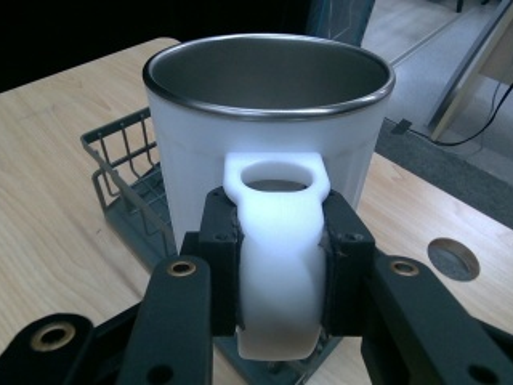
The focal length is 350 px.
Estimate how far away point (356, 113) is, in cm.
9.1
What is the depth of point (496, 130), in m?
1.587
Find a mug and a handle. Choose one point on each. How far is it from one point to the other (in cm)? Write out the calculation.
Mug: at (273, 140), depth ≈ 9.1 cm
Handle: at (274, 183), depth ≈ 9.8 cm
Gap in the image plane ≈ 1.1 cm
Depth gap = 9.8 - 9.1 = 0.7 cm
Distance = sqrt(gap in the image plane^2 + depth gap^2) = sqrt(1.1^2 + 0.7^2) = 1.3 cm
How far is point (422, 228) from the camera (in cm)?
36.4
